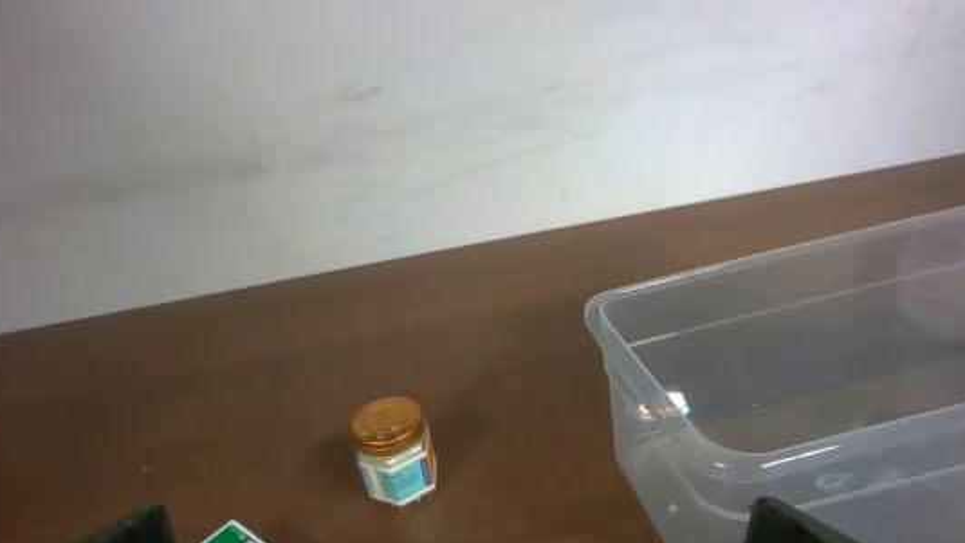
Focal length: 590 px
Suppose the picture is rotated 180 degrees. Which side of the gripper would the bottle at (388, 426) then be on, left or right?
right
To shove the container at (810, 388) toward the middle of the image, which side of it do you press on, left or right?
right
